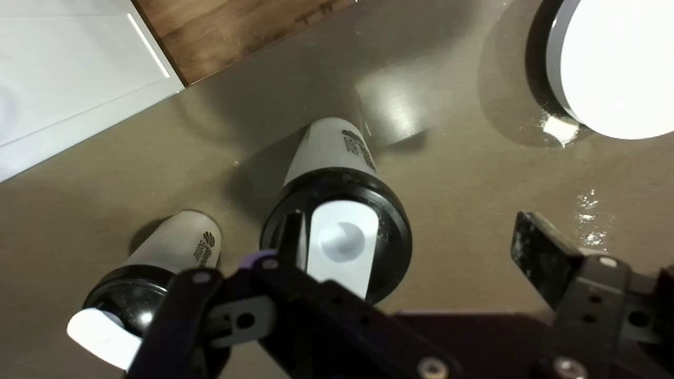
When you look at this picture and think about how far things are from the camera, which would you say is nearer, the spot at pixel (23, 183) or the spot at pixel (428, 345)? Answer: the spot at pixel (428, 345)
What's the camera's distance to the spot at pixel (63, 90)? Answer: about 703 millimetres
What depth does the camera see the spot at pixel (502, 36) at? Answer: about 370 millimetres
Taking 60 millimetres as the threshold, is the spot at pixel (581, 313) beyond it from the camera? True or false? Answer: true
depth check: the spot at pixel (280, 63) beyond the spot at pixel (131, 32)? True or false? Answer: false
Q: distance between the spot at pixel (502, 36) and the spot at pixel (280, 63)? Answer: about 214 millimetres
